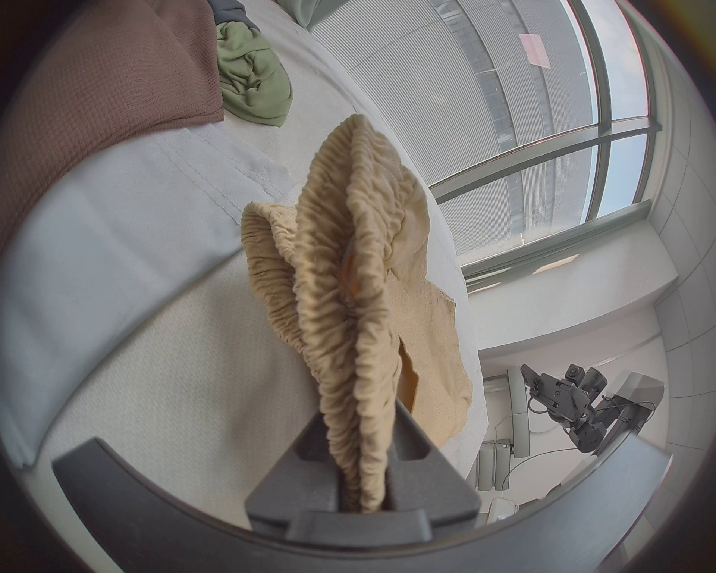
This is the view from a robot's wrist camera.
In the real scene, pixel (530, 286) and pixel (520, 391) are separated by 1.12m, point to point.
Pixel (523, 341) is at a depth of 1.46m.
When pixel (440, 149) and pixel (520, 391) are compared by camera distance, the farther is pixel (520, 391).
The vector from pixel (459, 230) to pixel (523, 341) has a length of 1.24m.
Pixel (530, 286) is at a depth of 1.56m.
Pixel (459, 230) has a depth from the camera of 1.58m.
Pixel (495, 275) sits 1.75m from the camera.
